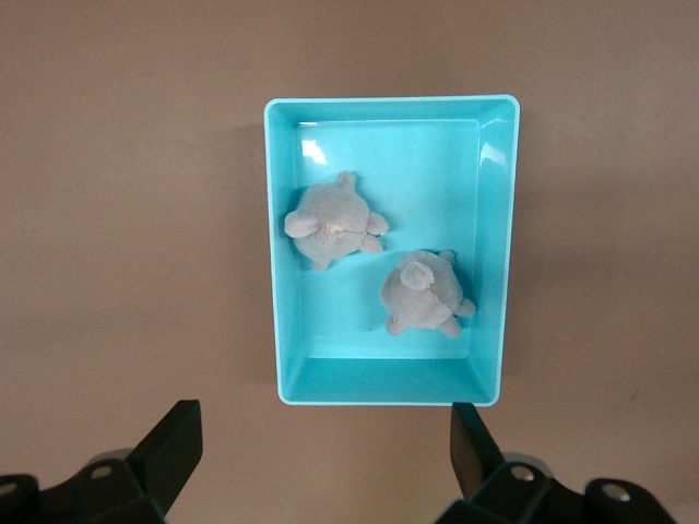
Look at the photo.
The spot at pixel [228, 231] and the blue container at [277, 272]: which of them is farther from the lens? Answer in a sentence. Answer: The spot at pixel [228, 231] is deeper.
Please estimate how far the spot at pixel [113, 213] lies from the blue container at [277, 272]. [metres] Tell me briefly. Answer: ~0.250 m
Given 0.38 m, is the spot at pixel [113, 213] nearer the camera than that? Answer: Nope.
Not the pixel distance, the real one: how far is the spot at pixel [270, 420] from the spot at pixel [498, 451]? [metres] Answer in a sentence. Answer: I'd say 0.521 m.
